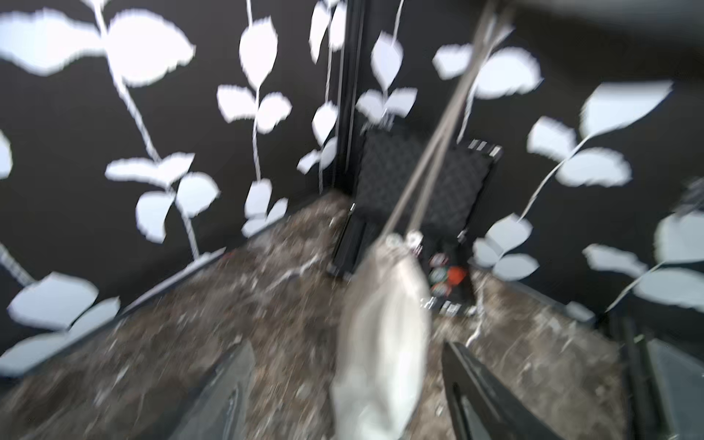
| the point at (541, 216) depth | 541 mm. |
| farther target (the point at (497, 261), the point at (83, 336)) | The point at (497, 261). |
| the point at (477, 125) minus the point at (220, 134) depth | 75 mm. |
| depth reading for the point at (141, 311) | 437 mm. |
